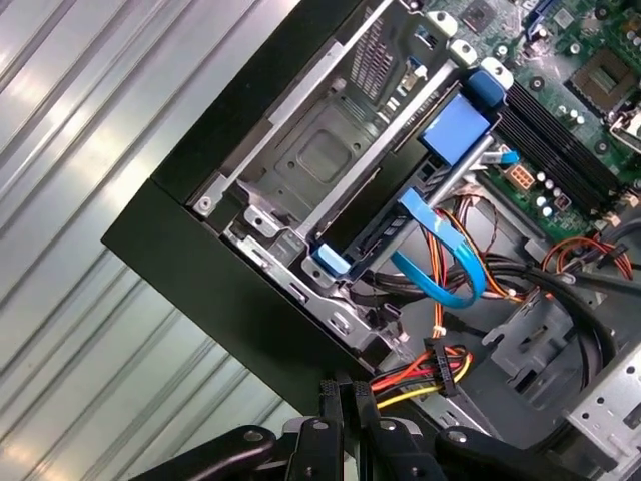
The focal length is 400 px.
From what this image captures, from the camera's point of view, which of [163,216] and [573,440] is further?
[573,440]

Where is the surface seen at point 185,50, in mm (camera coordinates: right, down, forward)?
(-114, -165, 333)

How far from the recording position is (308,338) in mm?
173

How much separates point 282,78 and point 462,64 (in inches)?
3.26

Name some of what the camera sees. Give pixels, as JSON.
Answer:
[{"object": "blue-tipped bar", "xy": [487, 157]}]

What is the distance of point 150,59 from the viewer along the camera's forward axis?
0.333 m

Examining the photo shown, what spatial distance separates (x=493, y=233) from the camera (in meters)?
0.337

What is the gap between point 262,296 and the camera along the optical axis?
17.1cm

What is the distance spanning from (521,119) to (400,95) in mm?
120

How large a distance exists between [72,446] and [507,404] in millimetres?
373

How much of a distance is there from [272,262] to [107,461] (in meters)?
0.316

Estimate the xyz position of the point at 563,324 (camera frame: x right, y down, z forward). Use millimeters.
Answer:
(177, 57, 287)

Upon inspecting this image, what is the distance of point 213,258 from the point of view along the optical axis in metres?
0.170

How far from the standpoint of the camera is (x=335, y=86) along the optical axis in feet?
1.083

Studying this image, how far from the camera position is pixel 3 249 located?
0.344 metres

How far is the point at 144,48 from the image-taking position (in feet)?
1.088

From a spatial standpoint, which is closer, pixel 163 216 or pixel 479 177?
pixel 163 216
